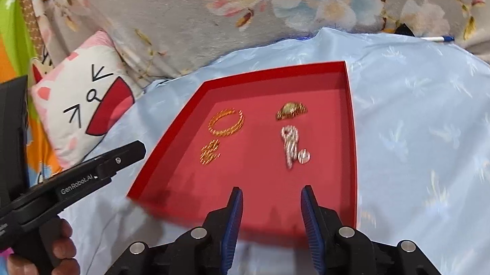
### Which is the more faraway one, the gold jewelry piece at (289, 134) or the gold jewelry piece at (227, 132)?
The gold jewelry piece at (227, 132).

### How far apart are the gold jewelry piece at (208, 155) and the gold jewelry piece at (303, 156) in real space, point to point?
~13.5 centimeters.

